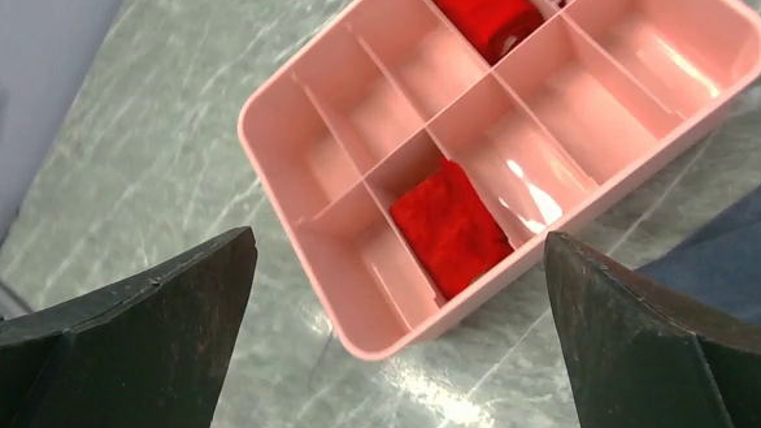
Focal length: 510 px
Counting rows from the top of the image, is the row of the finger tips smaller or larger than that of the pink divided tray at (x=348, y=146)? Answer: larger
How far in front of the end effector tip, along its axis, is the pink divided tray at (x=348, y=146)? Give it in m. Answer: 0.193 m
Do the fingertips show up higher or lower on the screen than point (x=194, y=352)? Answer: higher
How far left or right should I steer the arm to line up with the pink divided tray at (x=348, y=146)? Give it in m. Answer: left by 0.048 m
